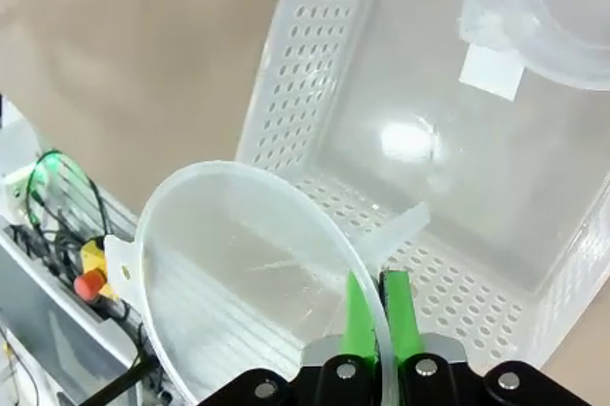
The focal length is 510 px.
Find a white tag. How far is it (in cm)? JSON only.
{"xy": [493, 71], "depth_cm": 29.7}
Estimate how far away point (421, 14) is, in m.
0.308
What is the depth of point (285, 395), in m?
0.092
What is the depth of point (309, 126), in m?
0.350
